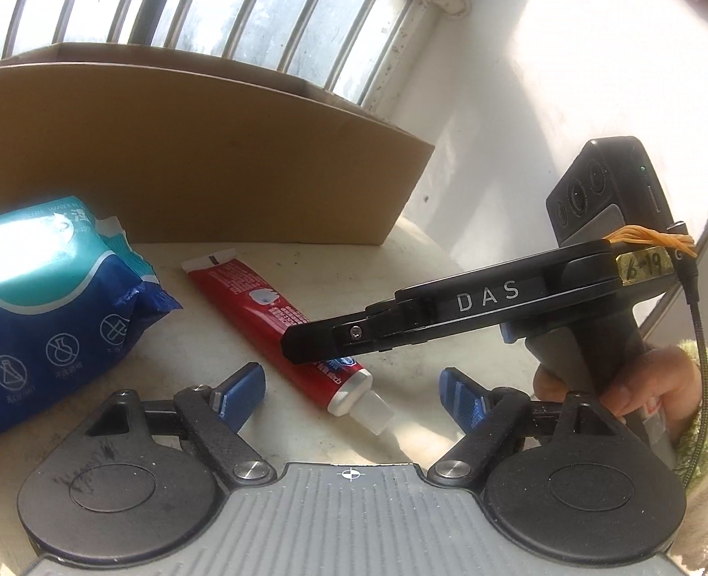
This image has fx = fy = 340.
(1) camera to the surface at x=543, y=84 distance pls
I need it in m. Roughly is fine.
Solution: 0.57 metres
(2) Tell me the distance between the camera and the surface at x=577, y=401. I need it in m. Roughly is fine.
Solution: 0.08 metres
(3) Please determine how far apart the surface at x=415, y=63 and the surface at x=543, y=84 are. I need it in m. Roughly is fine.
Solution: 0.38 metres
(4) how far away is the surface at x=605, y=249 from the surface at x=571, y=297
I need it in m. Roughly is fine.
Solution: 0.02 metres
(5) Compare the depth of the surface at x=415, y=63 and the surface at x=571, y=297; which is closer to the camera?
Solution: The surface at x=571, y=297
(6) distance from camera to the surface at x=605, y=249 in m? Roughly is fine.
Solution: 0.10 metres
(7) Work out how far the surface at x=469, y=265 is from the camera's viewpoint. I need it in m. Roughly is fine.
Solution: 0.77 metres
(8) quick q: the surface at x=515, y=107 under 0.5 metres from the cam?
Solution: No
